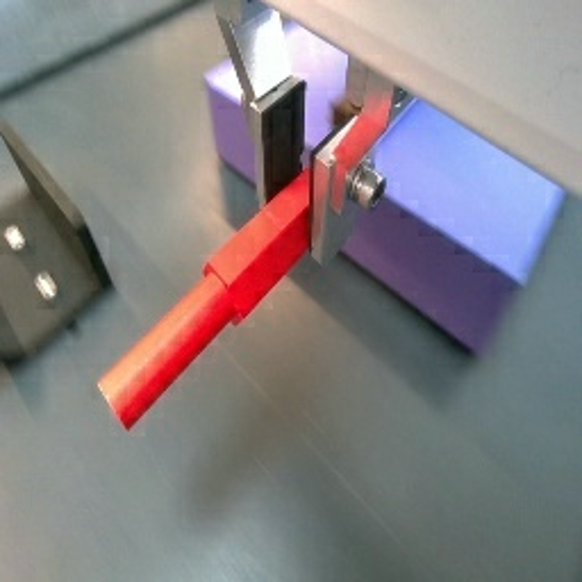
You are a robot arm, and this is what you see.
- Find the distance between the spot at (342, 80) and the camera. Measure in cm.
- Its depth is about 26.1 centimeters.
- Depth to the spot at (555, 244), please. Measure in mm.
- The spot at (555, 244) sits about 249 millimeters away.
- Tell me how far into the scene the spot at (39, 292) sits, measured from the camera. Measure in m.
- I'd say 0.229 meters.
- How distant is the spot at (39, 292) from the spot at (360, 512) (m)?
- roughly 0.220 meters
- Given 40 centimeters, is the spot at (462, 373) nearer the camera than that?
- yes
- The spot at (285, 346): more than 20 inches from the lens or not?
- no
